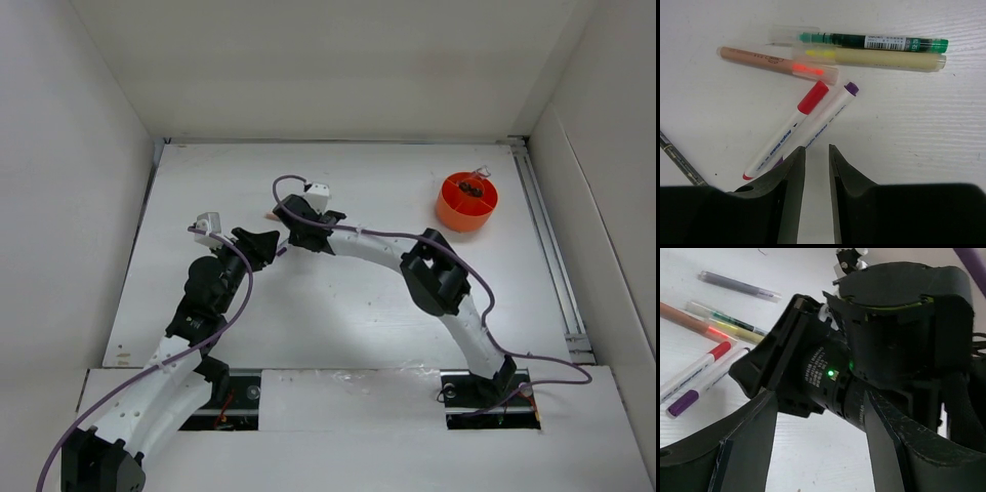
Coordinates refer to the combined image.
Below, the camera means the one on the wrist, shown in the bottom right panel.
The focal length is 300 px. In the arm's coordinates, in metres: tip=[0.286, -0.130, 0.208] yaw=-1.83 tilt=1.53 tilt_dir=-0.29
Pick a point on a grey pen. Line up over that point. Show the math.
Grey pen: pixel (741, 286)
Going straight down, the gripper lands at: (687, 480)
Gap right in the picture ≈ -0.002 m
Gap up in the picture ≈ 0.258 m
Picture right, in the arm's axes = (cos(yaw), sin(yaw)) = (cos(-1.83), sin(-1.83)) = (-0.256, -0.967)
Picture up, in the arm's axes = (-sin(yaw), cos(yaw)) = (0.967, -0.256)
Move = gap right × picture right + gap up × picture up = -0.002 × (-0.256, -0.967) + 0.258 × (0.967, -0.256) = (0.250, -0.064) m
Goal = tip + move = (0.286, -0.130) + (0.250, -0.064) = (0.536, -0.194) m
Length of the move = √(0.250² + (-0.064)²) = 0.258 m
Lined up before the move (within 0.02 m)? 0.258 ≥ 0.02, so no
